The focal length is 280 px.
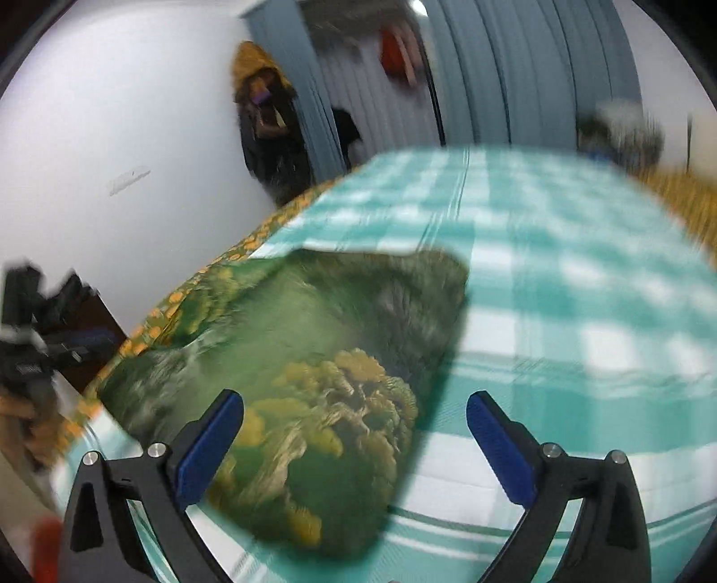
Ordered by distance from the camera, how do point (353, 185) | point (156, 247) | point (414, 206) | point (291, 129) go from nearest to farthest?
point (414, 206), point (353, 185), point (156, 247), point (291, 129)

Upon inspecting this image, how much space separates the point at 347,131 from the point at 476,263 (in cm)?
294.0

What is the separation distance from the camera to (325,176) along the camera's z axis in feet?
8.51

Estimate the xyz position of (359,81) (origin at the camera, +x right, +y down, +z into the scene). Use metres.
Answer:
(0.056, -2.710, 2.446)

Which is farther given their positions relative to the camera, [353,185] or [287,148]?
[287,148]

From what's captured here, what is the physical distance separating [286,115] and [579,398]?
8.541 ft

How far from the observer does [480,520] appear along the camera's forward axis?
5.97 inches

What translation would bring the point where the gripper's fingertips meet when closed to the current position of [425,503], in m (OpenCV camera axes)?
(0.057, 0.122, 0.048)

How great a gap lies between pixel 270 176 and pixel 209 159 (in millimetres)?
670

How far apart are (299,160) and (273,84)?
2.649 feet

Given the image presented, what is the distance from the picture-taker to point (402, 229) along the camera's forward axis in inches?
23.31

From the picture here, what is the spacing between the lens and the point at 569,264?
0.37 m

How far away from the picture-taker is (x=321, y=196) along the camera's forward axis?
3.159 ft

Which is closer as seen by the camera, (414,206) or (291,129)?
(414,206)

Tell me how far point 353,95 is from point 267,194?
1.70 meters

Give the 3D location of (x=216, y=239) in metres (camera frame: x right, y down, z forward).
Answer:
(-1.160, -0.580, 2.040)

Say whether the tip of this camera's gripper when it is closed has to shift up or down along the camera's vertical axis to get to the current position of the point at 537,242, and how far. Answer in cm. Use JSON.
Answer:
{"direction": "up", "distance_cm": 16.6}

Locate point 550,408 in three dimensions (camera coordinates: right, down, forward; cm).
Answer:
(19.9, 10.1, 21.3)

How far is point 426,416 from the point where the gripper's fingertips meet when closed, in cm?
15.3

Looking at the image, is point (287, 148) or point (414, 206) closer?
point (414, 206)

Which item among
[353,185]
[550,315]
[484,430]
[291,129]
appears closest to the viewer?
[484,430]

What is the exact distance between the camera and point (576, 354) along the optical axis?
0.25 metres

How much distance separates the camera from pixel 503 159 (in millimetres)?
965

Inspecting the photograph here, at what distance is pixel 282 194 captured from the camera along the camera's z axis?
2516 millimetres

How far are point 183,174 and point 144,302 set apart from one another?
3.258ft

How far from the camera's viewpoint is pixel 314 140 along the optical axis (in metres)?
2.35

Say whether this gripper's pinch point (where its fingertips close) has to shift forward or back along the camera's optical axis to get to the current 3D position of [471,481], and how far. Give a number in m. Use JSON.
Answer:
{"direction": "forward", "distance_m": 0.052}
